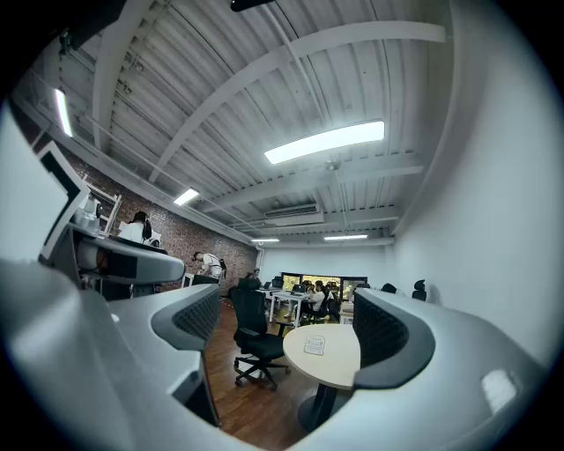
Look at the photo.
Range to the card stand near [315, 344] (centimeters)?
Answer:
The card stand near [315, 344] sits about 63 cm away.
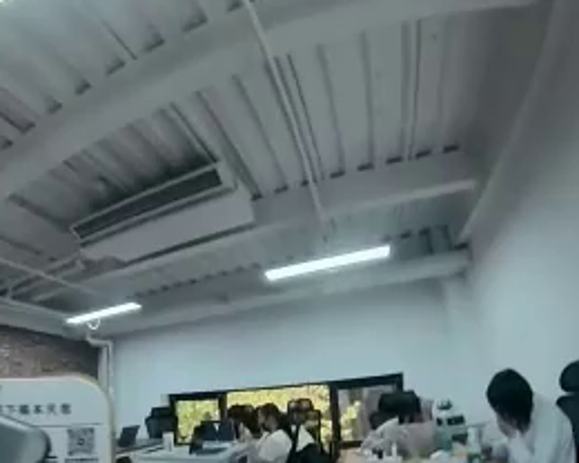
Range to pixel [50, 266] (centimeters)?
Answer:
Pixel [50, 266] sits about 279 cm away.
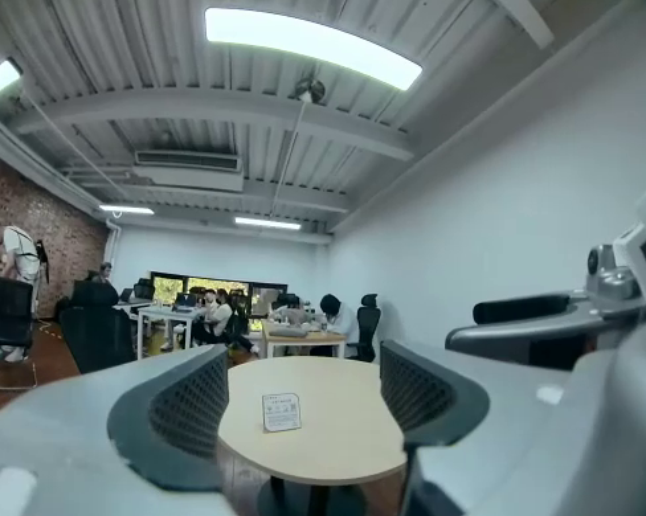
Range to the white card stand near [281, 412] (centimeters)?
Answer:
The white card stand near [281, 412] sits about 52 cm away.
